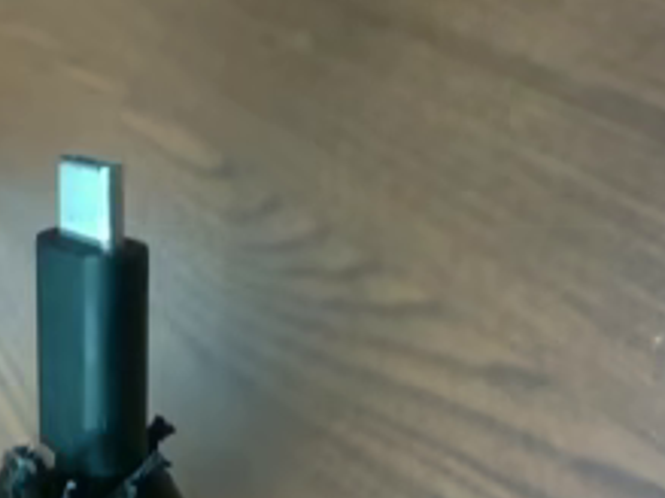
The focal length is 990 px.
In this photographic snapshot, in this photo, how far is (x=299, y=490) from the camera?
1.346 ft

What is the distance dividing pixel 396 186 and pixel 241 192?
0.290 ft

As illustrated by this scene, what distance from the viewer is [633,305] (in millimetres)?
330

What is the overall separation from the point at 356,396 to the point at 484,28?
147mm

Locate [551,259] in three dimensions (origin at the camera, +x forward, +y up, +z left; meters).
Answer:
(0.350, -0.002, -0.069)

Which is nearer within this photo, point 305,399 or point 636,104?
point 636,104

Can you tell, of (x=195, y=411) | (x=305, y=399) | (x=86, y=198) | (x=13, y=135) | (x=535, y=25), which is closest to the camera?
(x=86, y=198)

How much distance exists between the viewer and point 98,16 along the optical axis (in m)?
0.557

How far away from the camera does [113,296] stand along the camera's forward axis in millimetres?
86

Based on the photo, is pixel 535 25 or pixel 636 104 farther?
pixel 535 25

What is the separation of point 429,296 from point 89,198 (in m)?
0.298

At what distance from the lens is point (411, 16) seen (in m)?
0.400

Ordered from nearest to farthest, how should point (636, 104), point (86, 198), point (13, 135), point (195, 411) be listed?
point (86, 198), point (636, 104), point (195, 411), point (13, 135)

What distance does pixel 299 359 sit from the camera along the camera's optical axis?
42.0 centimetres

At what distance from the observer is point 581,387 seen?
338 mm

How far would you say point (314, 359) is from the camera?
41.3cm

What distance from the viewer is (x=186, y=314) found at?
47.0 cm

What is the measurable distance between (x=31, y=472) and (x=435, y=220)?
0.307m

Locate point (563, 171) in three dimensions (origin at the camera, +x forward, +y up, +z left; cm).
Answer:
(35.0, 2.7, -7.4)

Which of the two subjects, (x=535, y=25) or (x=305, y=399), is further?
(x=305, y=399)

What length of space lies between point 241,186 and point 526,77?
5.76 inches

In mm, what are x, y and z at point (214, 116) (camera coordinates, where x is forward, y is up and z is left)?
(476, 64, 58)

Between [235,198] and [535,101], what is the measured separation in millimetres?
153
